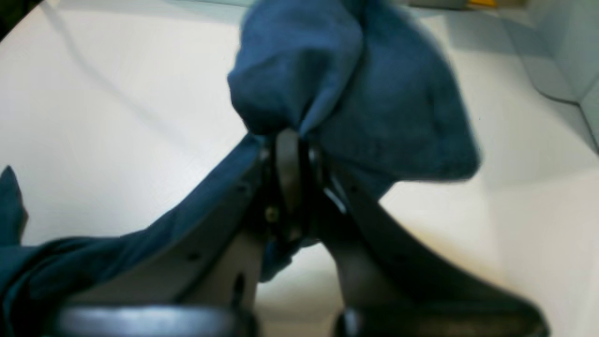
Query: Camera-to-point <27, 165> range? Answer in a sentence.
Result: The z-distance from the camera to point <27, 165> is 31.5cm.
Query: Need depth of point <503, 131> from the camera. Answer in a sentence.
Result: Seen from the camera, point <503, 131> lies at a depth of 35.4cm.
Query: For the log: distance between point <138, 125> and point <27, 165>? Answer in a sentence.
Result: Measured in 3D, the distance from point <138, 125> to point <27, 165> is 13.6cm.
